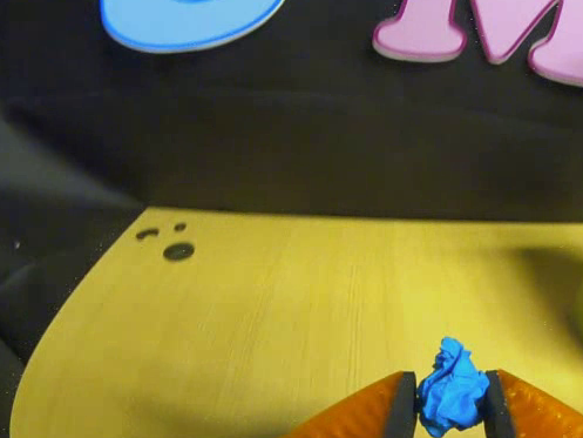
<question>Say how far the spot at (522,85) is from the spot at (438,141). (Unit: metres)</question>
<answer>About 0.147 m.</answer>
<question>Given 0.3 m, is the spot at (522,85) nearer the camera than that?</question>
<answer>No.</answer>
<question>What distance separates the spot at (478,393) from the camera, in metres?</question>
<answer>Maybe 0.110 m.</answer>
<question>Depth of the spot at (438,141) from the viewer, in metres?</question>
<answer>Its depth is about 0.476 m.</answer>
